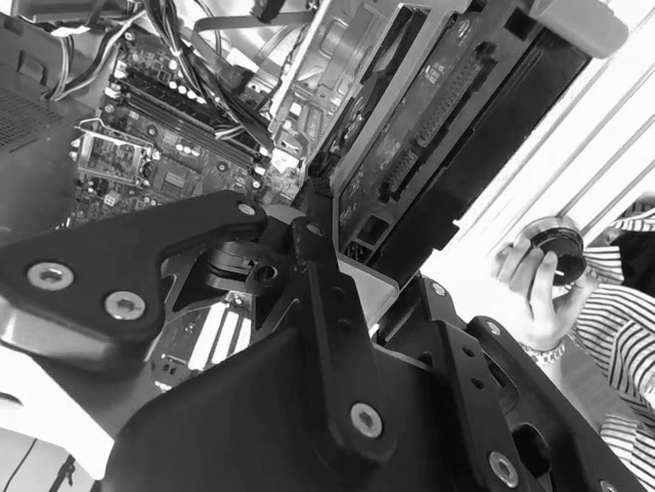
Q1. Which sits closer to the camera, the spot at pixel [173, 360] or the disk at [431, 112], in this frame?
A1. That would be the disk at [431, 112].

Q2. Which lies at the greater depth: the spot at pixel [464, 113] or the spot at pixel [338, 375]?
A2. The spot at pixel [464, 113] sits farther back.

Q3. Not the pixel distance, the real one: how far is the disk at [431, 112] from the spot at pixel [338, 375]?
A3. Best guess: 7.9 cm.

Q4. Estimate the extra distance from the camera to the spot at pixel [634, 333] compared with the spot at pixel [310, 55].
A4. The spot at pixel [634, 333] is 44.2 cm farther back.

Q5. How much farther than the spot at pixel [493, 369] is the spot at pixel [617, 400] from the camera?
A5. It's 59.5 cm deeper.

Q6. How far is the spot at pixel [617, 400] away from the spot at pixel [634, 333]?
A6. Looks like 12.3 cm.

